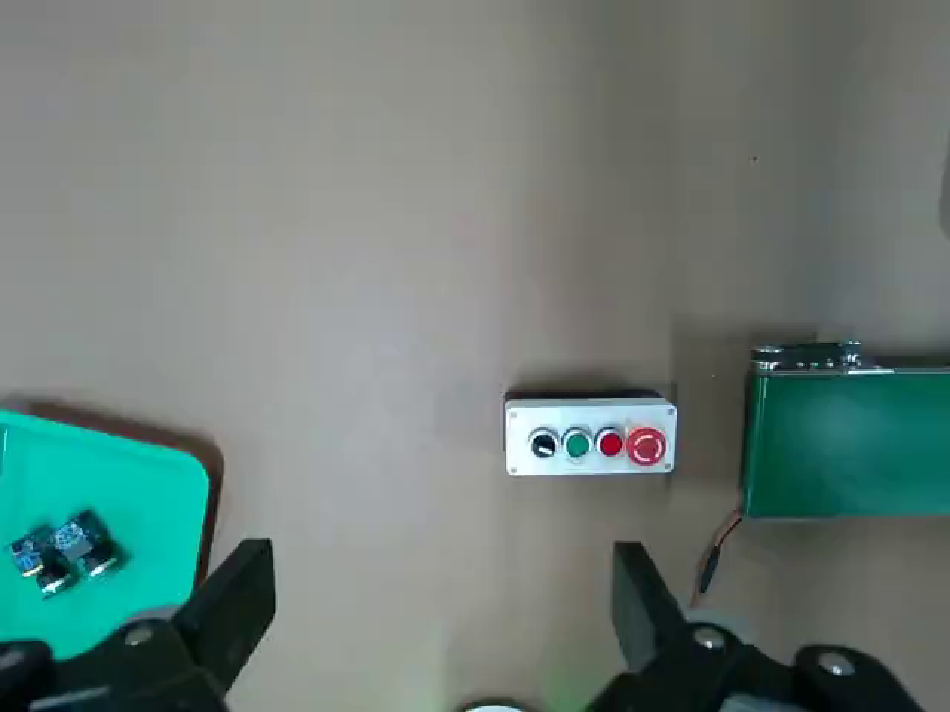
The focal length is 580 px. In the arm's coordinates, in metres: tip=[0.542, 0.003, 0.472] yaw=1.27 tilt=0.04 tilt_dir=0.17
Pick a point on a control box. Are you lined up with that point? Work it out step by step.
Control box: at (590, 439)
Where the gripper would land: (468, 338)
Offset right in the picture ≈ 0.121 m
Offset up in the picture ≈ -0.093 m
Picture right, in the arm's axes = (cos(yaw), sin(yaw)) = (cos(1.27), sin(1.27)) = (0.296, 0.955)
Picture up, in the arm's axes = (-sin(yaw), cos(yaw)) = (-0.955, 0.296)
Move = offset right · picture right + offset up · picture up = 0.121 · (0.296, 0.955) + (-0.093) · (-0.955, 0.296) = (0.125, 0.088) m
New position = tip + move = (0.542, 0.003) + (0.125, 0.088) = (0.667, 0.091) m
Length of the move = √(0.125² + 0.088²) = 0.153 m
Lined up (within 0.02 m)? 0.153 ≥ 0.02, so no
